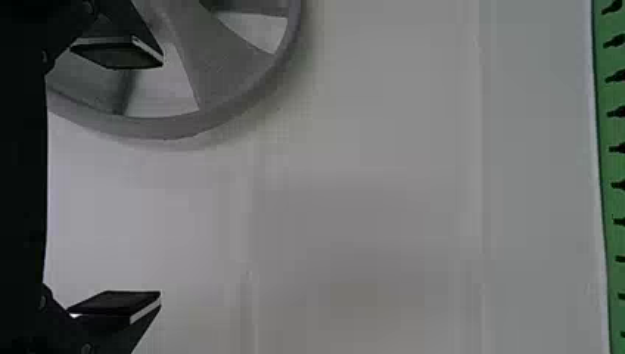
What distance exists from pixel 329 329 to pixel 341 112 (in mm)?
238

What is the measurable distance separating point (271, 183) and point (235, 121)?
0.248 feet

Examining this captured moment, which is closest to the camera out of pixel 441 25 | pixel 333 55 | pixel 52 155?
pixel 52 155

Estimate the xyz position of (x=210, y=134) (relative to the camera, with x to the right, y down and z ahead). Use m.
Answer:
(-0.107, -0.046, 0.327)

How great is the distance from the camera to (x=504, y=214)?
40.4cm

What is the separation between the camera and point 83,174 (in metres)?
0.30

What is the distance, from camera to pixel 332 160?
0.35 metres

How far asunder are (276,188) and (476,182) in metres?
0.25

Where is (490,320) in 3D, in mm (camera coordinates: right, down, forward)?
(218, 174, 390)

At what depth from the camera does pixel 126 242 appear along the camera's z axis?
302 millimetres

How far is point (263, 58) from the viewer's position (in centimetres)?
32.5

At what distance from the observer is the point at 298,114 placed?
1.151 ft

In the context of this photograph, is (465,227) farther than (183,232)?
Yes

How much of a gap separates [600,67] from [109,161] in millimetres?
642

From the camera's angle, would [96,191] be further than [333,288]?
No

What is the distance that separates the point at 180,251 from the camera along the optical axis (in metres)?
0.31

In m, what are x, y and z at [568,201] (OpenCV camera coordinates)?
(0.348, 0.029, 0.431)

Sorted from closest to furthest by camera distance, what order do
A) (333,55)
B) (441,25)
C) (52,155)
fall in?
(52,155) < (333,55) < (441,25)

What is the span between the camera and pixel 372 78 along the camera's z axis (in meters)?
0.37

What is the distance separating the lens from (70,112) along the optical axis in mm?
260

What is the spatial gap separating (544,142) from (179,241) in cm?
47.4

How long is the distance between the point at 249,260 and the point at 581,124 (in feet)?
1.60
